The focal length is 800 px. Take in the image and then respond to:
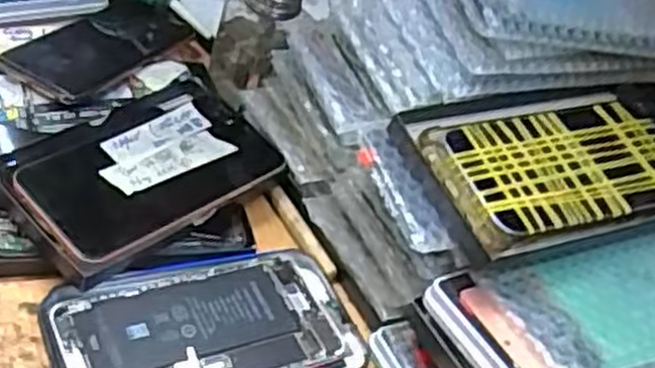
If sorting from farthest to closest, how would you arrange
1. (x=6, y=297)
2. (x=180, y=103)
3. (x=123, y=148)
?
(x=180, y=103) > (x=123, y=148) > (x=6, y=297)

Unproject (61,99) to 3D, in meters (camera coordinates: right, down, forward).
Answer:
(-0.179, -0.058, 0.515)

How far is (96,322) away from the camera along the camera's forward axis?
16.50 inches

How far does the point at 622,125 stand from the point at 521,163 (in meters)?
0.083

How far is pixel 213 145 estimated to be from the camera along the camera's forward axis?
51.1 centimetres

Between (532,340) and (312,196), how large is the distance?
169mm

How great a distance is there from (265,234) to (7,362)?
0.189 m

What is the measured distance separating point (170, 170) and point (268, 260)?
0.269 feet

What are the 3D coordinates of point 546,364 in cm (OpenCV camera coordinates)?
(10.1, 8.7, 40.9)

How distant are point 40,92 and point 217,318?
0.665 feet

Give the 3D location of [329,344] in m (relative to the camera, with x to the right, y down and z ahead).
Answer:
(0.000, 0.091, 0.460)

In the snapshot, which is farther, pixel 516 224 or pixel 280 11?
pixel 280 11

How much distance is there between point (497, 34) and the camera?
0.451 m

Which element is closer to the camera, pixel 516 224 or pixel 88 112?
pixel 516 224

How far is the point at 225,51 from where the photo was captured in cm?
61.2

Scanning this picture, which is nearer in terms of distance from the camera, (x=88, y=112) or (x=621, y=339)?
(x=621, y=339)

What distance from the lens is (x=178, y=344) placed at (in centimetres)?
42.5

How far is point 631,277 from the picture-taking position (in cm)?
45.8

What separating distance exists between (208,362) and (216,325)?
2.5 centimetres

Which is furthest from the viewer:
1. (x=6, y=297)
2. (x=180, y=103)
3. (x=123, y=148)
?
(x=180, y=103)

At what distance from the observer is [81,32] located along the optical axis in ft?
1.916

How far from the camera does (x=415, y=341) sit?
46.9 cm

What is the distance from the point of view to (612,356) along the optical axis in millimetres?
416
